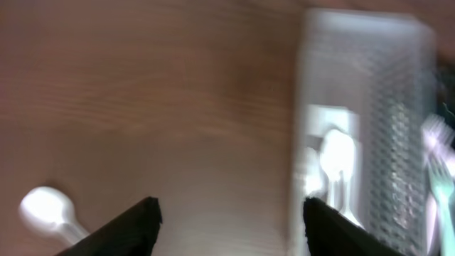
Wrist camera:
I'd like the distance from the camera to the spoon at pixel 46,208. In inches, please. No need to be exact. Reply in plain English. The range from the camera to the spoon at pixel 46,208 is 12 inches.
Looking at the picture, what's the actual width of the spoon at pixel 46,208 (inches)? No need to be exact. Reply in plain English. The spoon at pixel 46,208 measures 2 inches across.
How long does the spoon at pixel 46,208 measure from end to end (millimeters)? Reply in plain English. At its longest, the spoon at pixel 46,208 measures roughly 102 millimeters.
